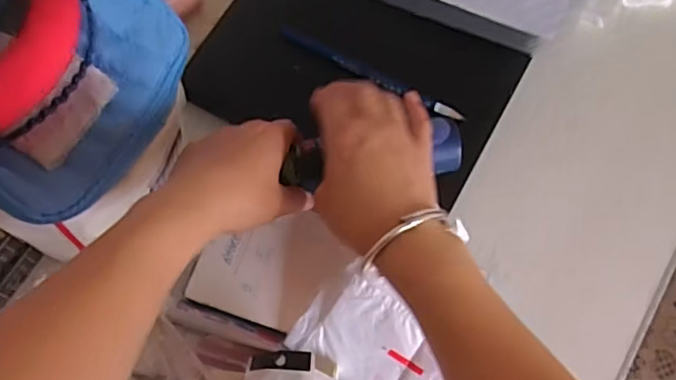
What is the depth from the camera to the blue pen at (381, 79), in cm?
50.4
